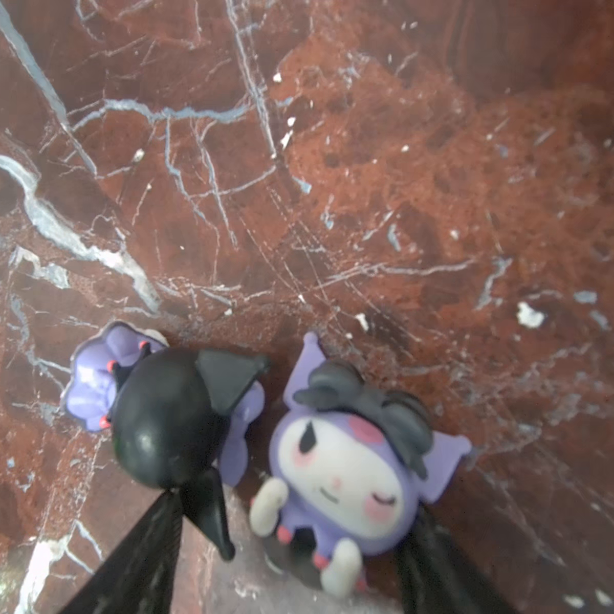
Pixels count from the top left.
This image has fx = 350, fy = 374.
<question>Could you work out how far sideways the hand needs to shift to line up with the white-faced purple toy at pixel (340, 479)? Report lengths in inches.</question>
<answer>0.5 inches right</answer>
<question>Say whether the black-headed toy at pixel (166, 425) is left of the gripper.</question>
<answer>yes</answer>
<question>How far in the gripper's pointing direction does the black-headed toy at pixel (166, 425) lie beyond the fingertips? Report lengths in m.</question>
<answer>0.005 metres</answer>
